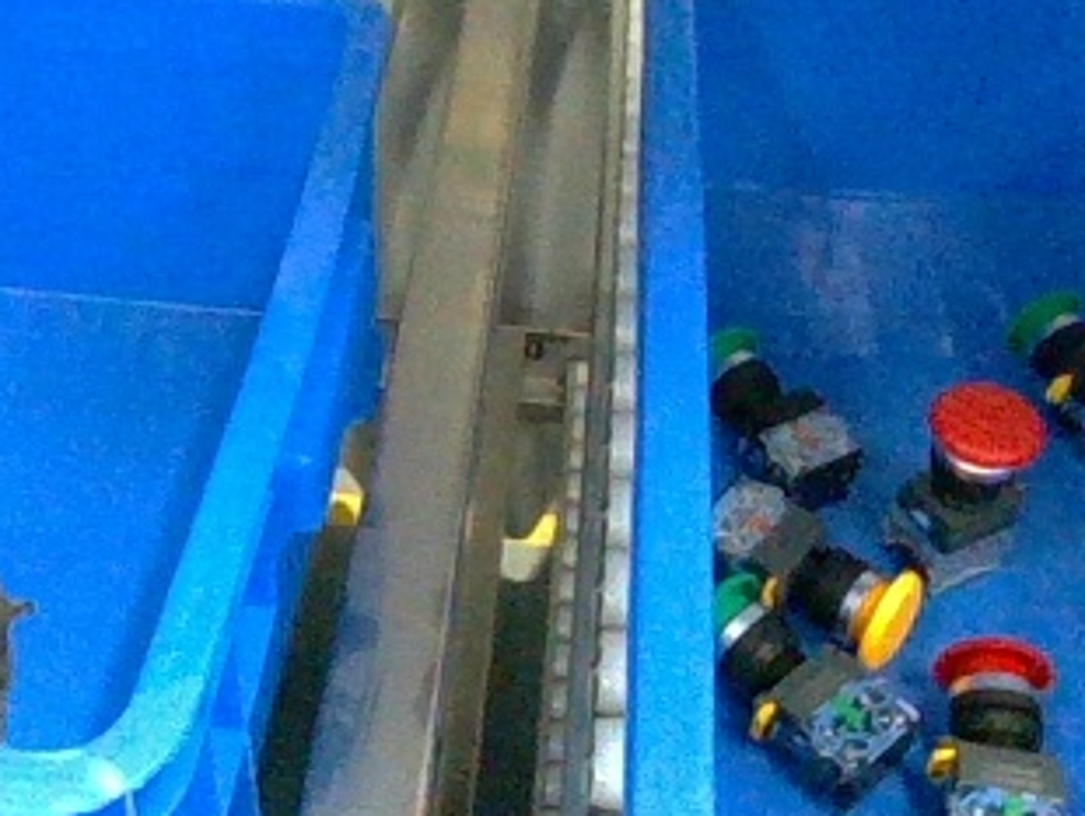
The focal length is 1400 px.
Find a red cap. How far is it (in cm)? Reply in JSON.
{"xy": [988, 425], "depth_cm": 50.8}
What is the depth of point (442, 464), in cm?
51.4
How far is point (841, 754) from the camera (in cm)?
45.4
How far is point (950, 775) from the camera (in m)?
0.444
